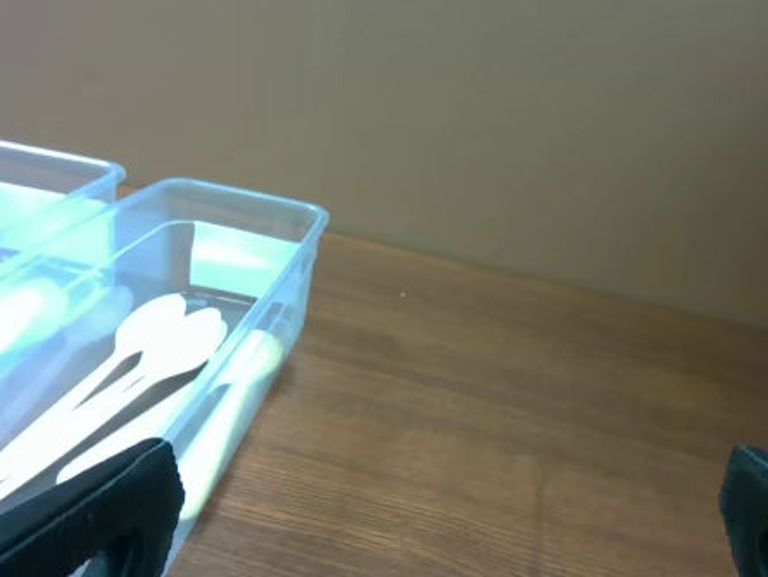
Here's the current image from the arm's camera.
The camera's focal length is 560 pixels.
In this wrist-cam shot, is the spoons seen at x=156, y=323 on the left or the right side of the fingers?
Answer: Left
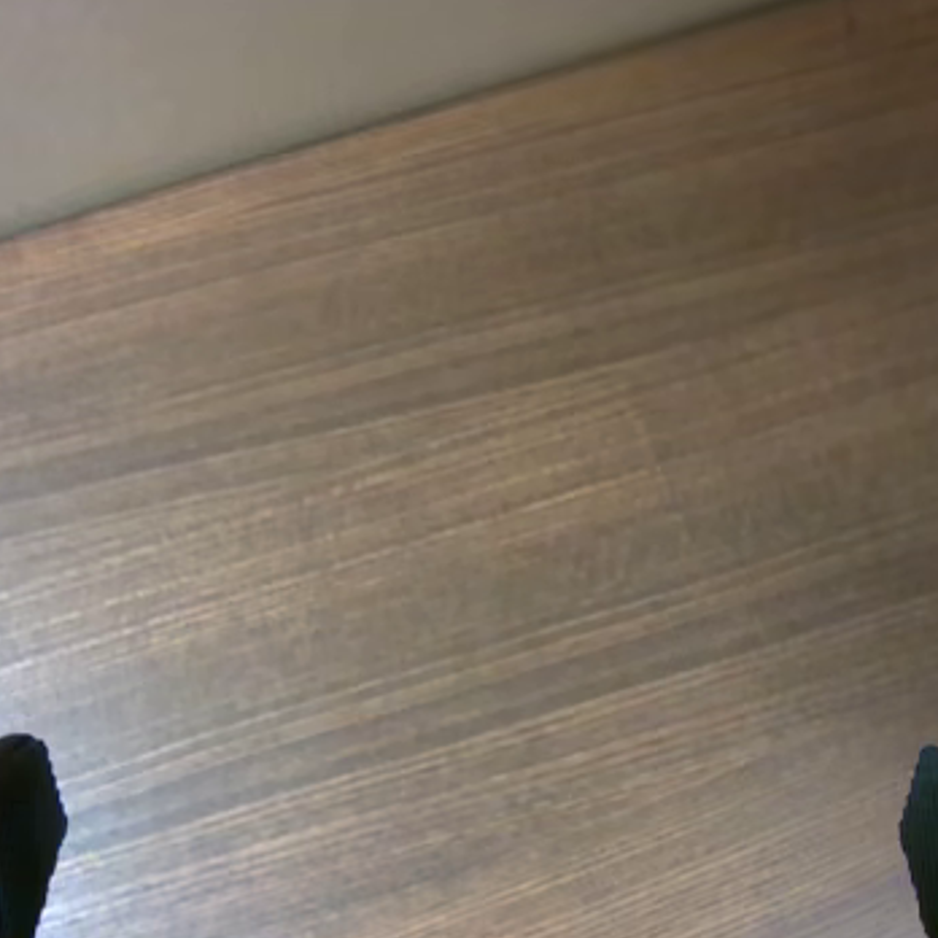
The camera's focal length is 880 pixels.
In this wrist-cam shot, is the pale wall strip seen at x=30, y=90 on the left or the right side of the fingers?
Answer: Left
